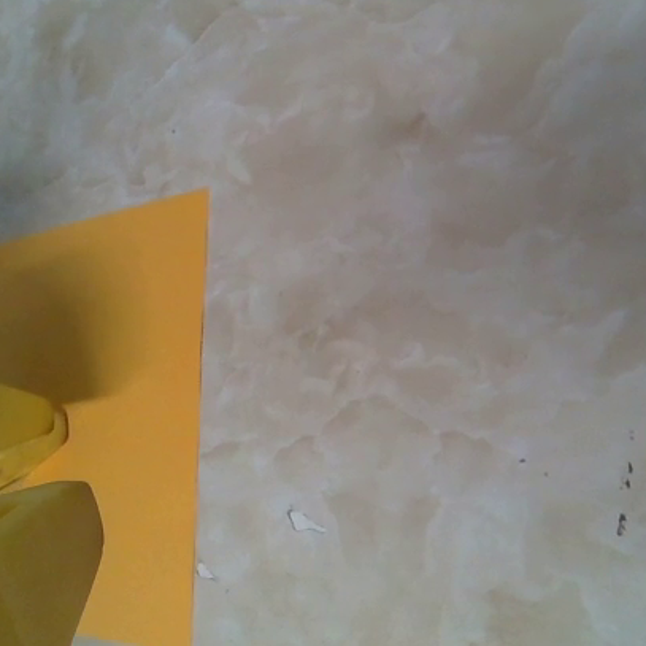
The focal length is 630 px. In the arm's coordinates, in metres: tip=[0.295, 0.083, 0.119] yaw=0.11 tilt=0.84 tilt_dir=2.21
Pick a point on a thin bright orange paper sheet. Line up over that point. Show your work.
Thin bright orange paper sheet: pixel (83, 311)
Spot straight below the gripper: (584, 472)
Gap right in the picture ≈ -0.242 m
Gap up in the picture ≈ 0.072 m
Picture right, in the arm's axes = (cos(yaw), sin(yaw)) = (cos(0.11), sin(0.11)) = (0.994, 0.110)
Picture up, in the arm's axes = (-sin(yaw), cos(yaw)) = (-0.110, 0.994)
Move = gap right * picture right + gap up * picture up = -0.242 * (0.994, 0.110) + 0.072 * (-0.110, 0.994) = (-0.248, 0.045) m
Target = tip + move = (0.295, 0.083) + (-0.248, 0.045) = (0.047, 0.128) m
Distance to move = sqrt((-0.248)^2 + 0.045^2) = 0.252 m
Lined up before moving (within 0.02 m)? 0.252 >= 0.02, so no
